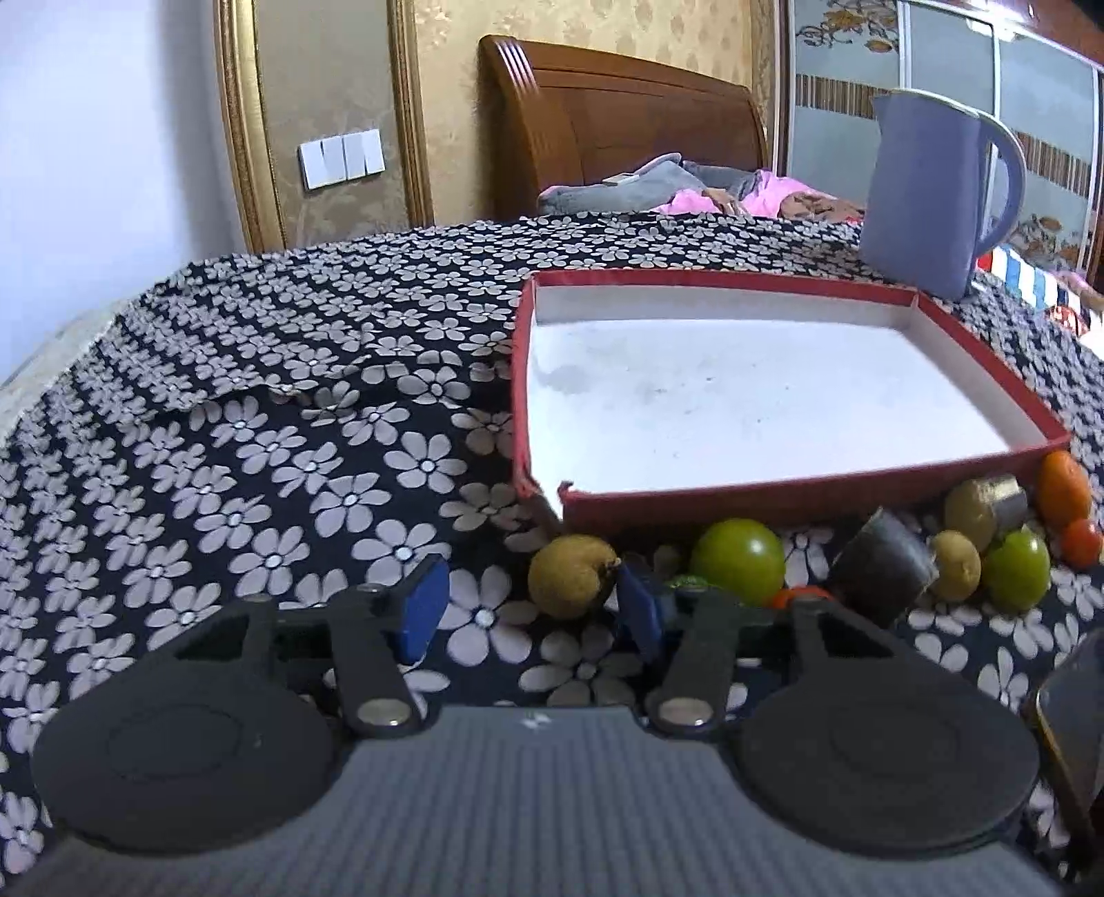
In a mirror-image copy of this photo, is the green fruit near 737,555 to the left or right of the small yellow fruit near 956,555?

right

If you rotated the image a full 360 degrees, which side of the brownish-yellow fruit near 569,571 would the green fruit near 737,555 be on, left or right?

right

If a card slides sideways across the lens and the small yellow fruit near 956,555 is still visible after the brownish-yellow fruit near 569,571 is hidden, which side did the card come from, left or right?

left

